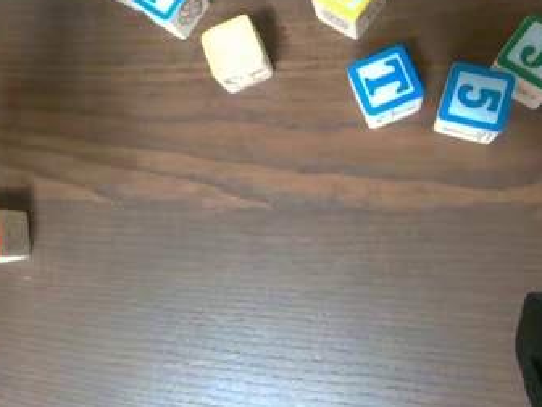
**So the gripper opens to 20 mm. Is the pale-yellow-topped cube near (231, 42) narrow enough for it? Answer yes or no.**
no

**To get to the pale-yellow-topped cube near (231, 42) in this view, which way must the blue-framed cube near (386, 81) slide, left or right?**
left

